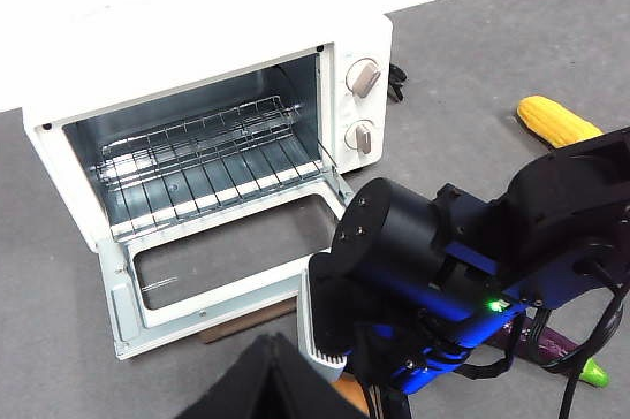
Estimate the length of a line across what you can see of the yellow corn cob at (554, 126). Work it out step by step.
Real span ≈ 4.2 cm
Edge pixels: (547, 139), (566, 109)
Apparent span = √((566 − 547)² + (139 − 109)²) = 36 px
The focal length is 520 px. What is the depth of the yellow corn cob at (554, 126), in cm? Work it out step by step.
Depth = focal length × real span ÷ apparent span = 520 × 4.2 ÷ 36 = 60.7 cm
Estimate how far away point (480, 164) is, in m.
0.654
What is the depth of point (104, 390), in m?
0.503
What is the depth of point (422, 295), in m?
0.286
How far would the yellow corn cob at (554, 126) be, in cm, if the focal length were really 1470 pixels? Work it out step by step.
Depth = focal length × real span ÷ apparent span = 1470 × 4.2 ÷ 36 = 171.5 cm
